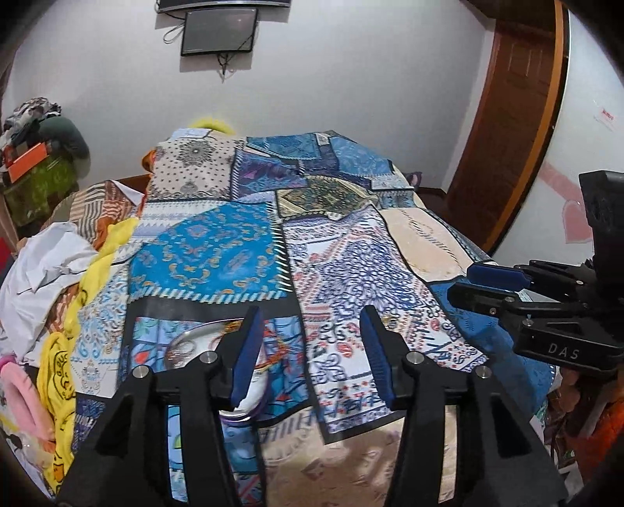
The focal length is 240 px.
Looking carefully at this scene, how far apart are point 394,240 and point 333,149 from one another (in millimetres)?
547

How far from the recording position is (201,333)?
0.201 meters

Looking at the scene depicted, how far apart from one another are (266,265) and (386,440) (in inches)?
9.67

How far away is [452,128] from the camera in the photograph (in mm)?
1653

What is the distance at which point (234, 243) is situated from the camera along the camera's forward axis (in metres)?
0.324

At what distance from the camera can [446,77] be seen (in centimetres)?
129.3

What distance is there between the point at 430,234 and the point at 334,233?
0.191 metres

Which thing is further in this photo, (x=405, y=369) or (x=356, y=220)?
(x=356, y=220)

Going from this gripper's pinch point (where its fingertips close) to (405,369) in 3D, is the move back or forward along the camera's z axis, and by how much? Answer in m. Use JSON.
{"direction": "back", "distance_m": 0.058}

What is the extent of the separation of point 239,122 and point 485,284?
146.5 cm

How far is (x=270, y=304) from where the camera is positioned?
27.3 cm

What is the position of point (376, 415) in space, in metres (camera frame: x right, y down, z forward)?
(0.048, 0.122, 0.144)

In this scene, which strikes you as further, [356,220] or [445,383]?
[356,220]

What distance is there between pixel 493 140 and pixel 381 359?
85.38 inches

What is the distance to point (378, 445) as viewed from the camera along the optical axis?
0.124 metres

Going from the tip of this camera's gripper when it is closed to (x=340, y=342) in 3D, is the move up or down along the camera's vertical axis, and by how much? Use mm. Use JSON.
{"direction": "down", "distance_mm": 47}

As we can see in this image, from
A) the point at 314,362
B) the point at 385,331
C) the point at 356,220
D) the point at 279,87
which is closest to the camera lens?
the point at 385,331

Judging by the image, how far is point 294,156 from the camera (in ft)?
2.425

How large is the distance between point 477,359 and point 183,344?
11.01 inches

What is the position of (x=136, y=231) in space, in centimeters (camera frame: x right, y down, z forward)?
(-38.7, -4.5, 42.2)

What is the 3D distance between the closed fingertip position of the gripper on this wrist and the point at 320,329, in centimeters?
9.5

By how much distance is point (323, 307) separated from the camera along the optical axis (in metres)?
0.246

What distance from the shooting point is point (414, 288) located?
0.877 feet

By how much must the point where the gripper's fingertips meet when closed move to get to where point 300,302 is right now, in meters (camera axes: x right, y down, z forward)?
(-0.015, 0.025, 0.147)

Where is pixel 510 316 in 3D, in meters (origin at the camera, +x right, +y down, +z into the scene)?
(0.109, 0.036, 0.096)

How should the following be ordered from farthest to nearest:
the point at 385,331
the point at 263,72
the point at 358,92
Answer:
1. the point at 358,92
2. the point at 263,72
3. the point at 385,331
